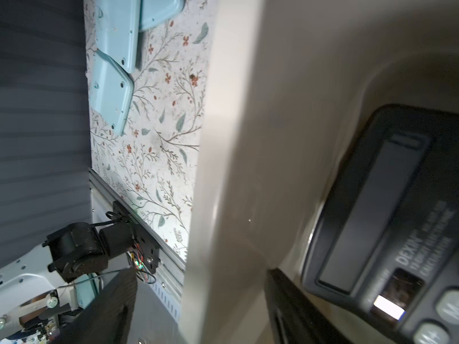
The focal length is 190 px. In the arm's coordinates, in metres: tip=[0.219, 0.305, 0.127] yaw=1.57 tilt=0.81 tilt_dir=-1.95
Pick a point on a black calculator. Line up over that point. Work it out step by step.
Black calculator: pixel (397, 223)
Spot straight below the gripper: (203, 278)
Error right in the image: about 0.065 m
Error up in the image: about 0.022 m
Image right, in the arm's axes = (cos(yaw), sin(yaw)) = (cos(1.57), sin(1.57)) = (0.001, 1.000)
Image up, in the arm's axes = (-sin(yaw), cos(yaw)) = (-1.000, 0.001)
Move = error right * image right + error up * image up = 0.065 * (0.001, 1.000) + 0.022 * (-1.000, 0.001) = (-0.022, 0.065) m
Target = tip + move = (0.219, 0.305) + (-0.022, 0.065) = (0.197, 0.370) m
Length of the move = sqrt((-0.022)^2 + 0.065^2) = 0.069 m
Lined up to begin with (within 0.02 m)? 0.069 >= 0.02, so no
